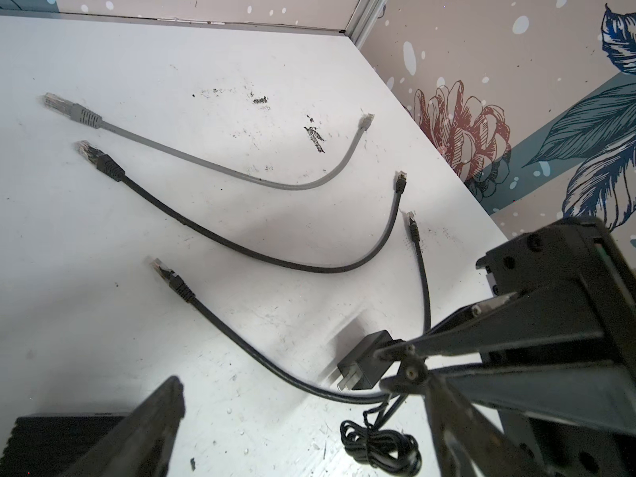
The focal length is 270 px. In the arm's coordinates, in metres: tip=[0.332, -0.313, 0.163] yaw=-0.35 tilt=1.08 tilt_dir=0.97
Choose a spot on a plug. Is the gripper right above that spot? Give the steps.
Plug: at (361, 369)
Spot straight below the gripper: (221, 403)
Gap right in the picture ≈ 0.112 m
Gap up in the picture ≈ 0.024 m
Picture right, in the arm's axes = (cos(yaw), sin(yaw)) = (cos(-0.35), sin(-0.35)) = (0.939, -0.343)
Picture up, in the arm's axes = (-sin(yaw), cos(yaw)) = (0.343, 0.939)
Move = gap right × picture right + gap up × picture up = 0.112 × (0.939, -0.343) + 0.024 × (0.343, 0.939) = (0.113, -0.016) m
New position = tip + move = (0.332, -0.313) + (0.113, -0.016) = (0.445, -0.329) m
Length of the move = √(0.113² + (-0.016)²) = 0.114 m
Lined up (within 0.02 m)? 0.114 ≥ 0.02, so no
